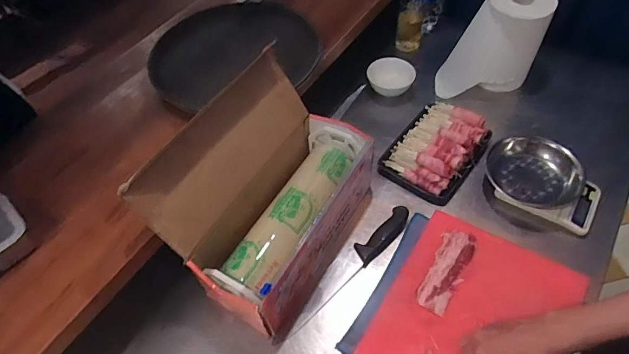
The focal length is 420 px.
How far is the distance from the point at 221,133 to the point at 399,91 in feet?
1.529

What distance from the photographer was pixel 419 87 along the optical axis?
3.638 ft

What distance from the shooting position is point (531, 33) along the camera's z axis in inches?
36.36

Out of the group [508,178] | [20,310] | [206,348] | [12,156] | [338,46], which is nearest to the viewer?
[20,310]

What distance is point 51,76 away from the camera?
2037 millimetres

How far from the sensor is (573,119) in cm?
99.7

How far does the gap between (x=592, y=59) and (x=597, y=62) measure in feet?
0.056

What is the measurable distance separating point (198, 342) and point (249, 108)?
1.376ft

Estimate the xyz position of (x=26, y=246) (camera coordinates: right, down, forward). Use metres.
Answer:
(-0.446, 0.108, 0.656)

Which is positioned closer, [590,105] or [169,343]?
[169,343]

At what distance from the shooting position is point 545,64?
3.275ft

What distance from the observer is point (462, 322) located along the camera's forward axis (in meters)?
0.697

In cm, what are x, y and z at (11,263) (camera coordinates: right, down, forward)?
(-45.0, 12.8, 63.0)

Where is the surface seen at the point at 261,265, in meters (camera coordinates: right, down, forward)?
(-0.085, 0.143, 0.685)

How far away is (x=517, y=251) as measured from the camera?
76.3cm

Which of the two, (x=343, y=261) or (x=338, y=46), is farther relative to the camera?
(x=338, y=46)

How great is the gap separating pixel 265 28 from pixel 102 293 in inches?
26.47

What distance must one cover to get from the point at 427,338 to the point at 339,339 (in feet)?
0.474

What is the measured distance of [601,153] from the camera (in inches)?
39.67

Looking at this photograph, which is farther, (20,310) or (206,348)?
(206,348)

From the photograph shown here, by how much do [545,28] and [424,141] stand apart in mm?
365

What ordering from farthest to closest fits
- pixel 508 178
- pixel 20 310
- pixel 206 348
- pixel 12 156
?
pixel 12 156, pixel 508 178, pixel 206 348, pixel 20 310

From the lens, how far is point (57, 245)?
65.5cm
